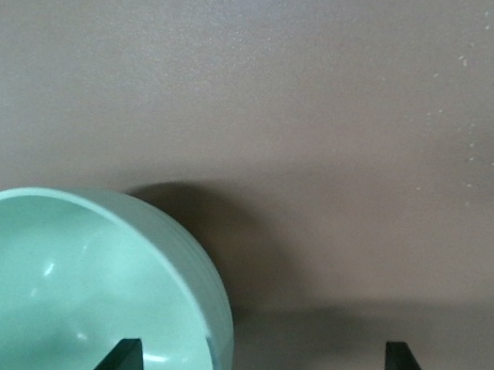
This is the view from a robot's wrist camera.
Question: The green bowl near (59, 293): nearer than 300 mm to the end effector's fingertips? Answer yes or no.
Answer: Yes.

